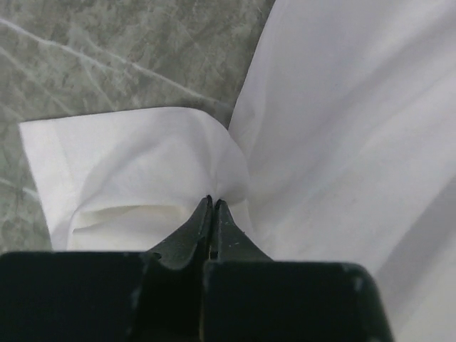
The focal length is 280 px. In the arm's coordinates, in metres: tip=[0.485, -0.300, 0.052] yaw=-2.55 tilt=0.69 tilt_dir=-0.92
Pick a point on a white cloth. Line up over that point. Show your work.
White cloth: pixel (343, 127)
Where the gripper would land: (220, 191)
Error right in the image ≈ 0.075 m
Error up in the image ≈ 0.041 m
Image right, in the arm's axes = (cos(yaw), sin(yaw)) = (cos(-2.55), sin(-2.55)) = (-0.830, -0.558)
Image up, in the arm's axes = (-sin(yaw), cos(yaw)) = (0.558, -0.830)
Move = error right × image right + error up × image up = 0.075 × (-0.830, -0.558) + 0.041 × (0.558, -0.830) = (-0.039, -0.076) m
Target = tip + move = (0.485, -0.300) + (-0.039, -0.076) = (0.446, -0.376) m
Length of the move = √((-0.039)² + (-0.076)²) = 0.085 m
Lined up before moving (within 0.02 m)? 0.085 ≥ 0.02, so no
